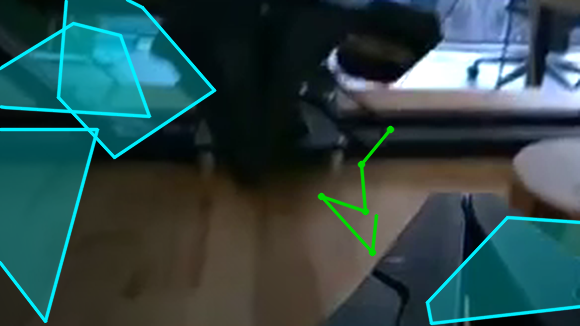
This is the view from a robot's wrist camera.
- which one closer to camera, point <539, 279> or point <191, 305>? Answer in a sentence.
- Of point <539, 279> and point <191, 305>, the lower depth value goes to point <539, 279>.
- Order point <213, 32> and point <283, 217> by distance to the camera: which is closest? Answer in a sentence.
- Weighing point <213, 32> against point <283, 217> for camera distance, the nearer is point <213, 32>.
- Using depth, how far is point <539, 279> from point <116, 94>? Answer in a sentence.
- As the crow flies, point <539, 279> to point <116, 94> is 67.3cm.
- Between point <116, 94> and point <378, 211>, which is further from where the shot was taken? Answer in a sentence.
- When point <378, 211> and point <116, 94> are compared by camera distance, the farther is point <116, 94>.
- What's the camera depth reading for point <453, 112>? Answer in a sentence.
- Point <453, 112> is at a depth of 65.1cm.
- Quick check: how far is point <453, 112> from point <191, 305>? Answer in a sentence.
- Point <191, 305> lies at a distance from point <453, 112> of about 35.8cm.
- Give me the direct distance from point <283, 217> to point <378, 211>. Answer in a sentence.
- The segment joining point <283, 217> and point <378, 211> has a length of 7.3cm.
